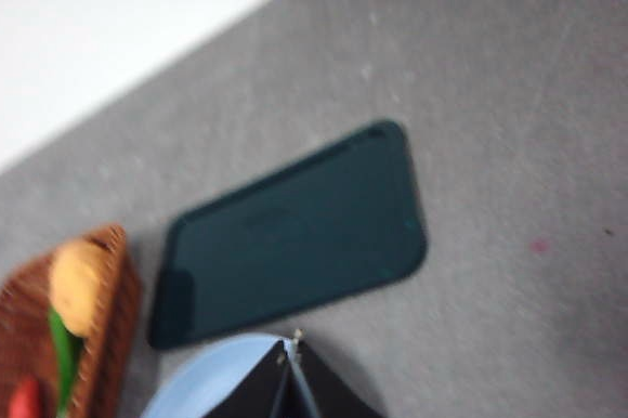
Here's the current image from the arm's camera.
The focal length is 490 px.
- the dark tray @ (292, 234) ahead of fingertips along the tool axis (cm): 29
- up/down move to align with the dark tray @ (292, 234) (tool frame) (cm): down by 6
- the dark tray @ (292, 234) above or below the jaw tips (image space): above
